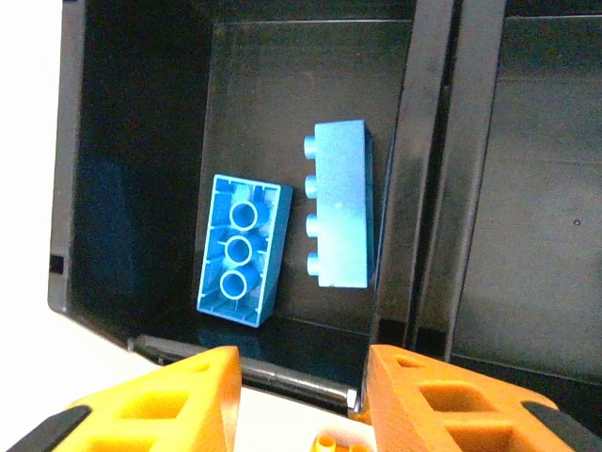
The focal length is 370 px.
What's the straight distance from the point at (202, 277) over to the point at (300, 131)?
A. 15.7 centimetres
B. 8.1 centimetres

B. 8.1 centimetres

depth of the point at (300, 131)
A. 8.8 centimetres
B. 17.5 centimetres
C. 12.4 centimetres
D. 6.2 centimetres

B. 17.5 centimetres

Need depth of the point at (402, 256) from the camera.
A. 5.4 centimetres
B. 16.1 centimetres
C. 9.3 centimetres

C. 9.3 centimetres

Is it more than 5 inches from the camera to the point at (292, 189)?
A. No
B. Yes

B. Yes

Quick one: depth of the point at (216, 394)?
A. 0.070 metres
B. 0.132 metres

A. 0.070 metres

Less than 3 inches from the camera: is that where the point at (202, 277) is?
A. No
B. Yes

A. No

